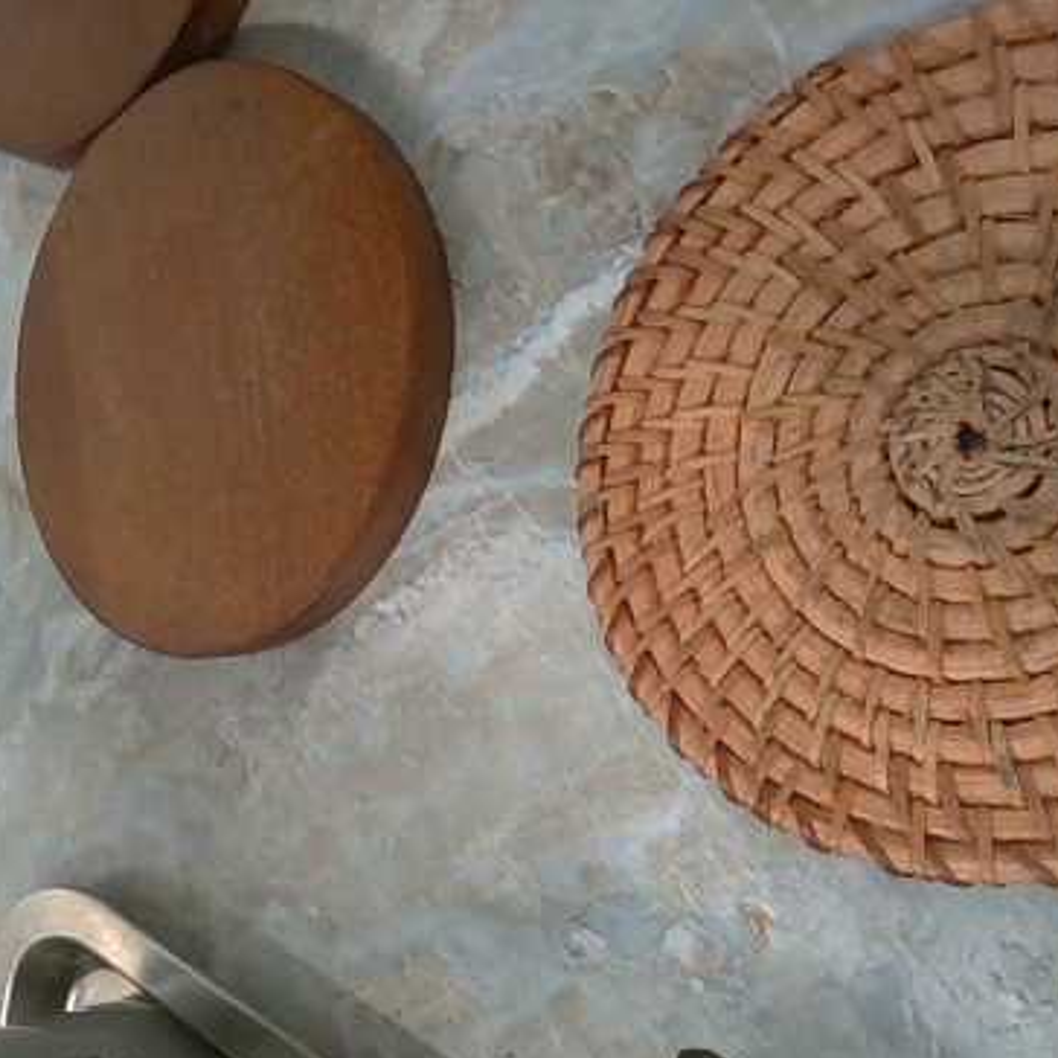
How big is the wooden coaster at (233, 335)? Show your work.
Actual size ≈ 10.6 cm
Edge pixels: (235, 65), (235, 652)
Size in pixels = 652 - 65 = 587 px
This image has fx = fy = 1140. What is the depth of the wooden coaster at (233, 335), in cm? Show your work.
Depth = focal length · actual size / size in pixels = 1140 · 10.6 / 587 = 20.6 cm
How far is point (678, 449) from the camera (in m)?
0.162
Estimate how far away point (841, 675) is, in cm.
15.0
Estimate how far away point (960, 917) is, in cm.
14.7
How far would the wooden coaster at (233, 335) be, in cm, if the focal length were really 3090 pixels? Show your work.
Depth = focal length · actual size / size in pixels = 3090 · 10.6 / 587 = 55.8 cm
